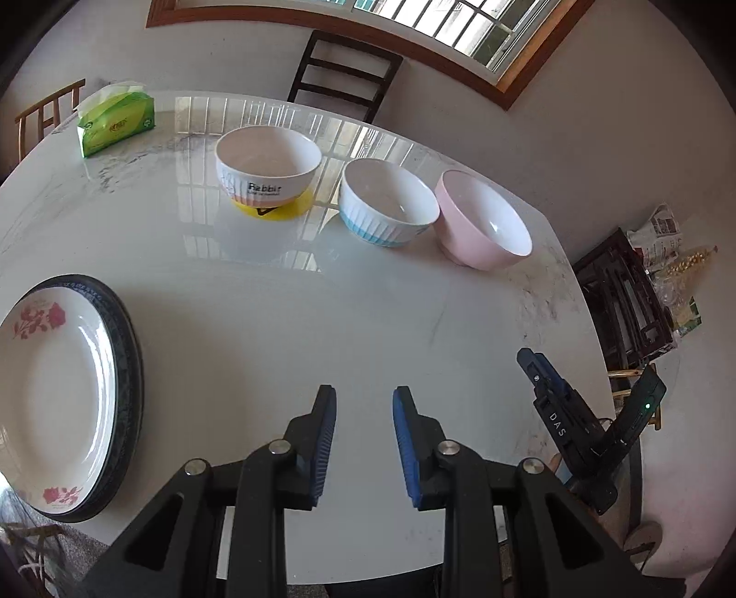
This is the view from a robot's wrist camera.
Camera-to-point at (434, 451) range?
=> 7.6 centimeters
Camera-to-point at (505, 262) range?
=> 29.5 centimeters
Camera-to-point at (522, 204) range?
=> 61.6 centimeters
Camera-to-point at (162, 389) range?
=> 16.5 centimeters
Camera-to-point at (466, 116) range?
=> 90.3 centimeters
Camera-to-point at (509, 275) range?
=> 40.5 centimeters
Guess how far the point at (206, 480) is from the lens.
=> 6.0 centimeters
